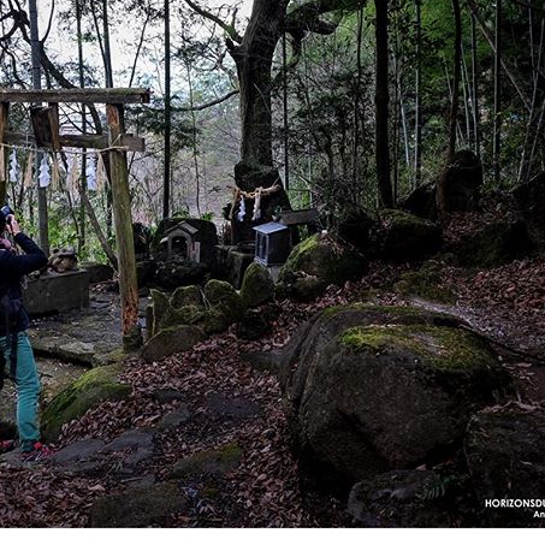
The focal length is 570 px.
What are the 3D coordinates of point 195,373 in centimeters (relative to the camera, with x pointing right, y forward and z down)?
(-64, 473, 84)

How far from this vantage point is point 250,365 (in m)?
4.77

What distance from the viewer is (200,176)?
12.6m

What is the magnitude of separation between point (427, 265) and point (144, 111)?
412 cm

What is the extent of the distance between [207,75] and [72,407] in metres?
5.87

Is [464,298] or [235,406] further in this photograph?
[464,298]

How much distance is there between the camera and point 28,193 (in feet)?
31.1

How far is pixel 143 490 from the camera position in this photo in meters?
2.74

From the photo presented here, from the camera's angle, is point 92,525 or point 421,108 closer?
point 92,525

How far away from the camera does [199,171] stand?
1198cm

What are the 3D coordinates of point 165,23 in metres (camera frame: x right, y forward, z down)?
(-1.39, 7.15, -3.25)

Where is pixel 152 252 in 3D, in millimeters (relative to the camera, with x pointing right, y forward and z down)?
(-2049, 9544, -349)

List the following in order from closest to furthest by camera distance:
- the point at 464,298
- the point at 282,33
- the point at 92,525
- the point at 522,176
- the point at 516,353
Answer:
the point at 92,525 → the point at 516,353 → the point at 464,298 → the point at 522,176 → the point at 282,33

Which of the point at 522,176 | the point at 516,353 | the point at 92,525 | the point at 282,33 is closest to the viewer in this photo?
the point at 92,525

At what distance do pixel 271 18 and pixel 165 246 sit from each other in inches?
165

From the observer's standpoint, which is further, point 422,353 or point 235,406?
point 235,406

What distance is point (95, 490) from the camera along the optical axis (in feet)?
9.64

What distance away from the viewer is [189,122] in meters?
8.36

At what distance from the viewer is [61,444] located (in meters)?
4.01

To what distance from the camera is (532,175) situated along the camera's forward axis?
559cm

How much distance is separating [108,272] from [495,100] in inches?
229

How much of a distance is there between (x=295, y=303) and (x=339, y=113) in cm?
260

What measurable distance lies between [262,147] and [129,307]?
3598 mm
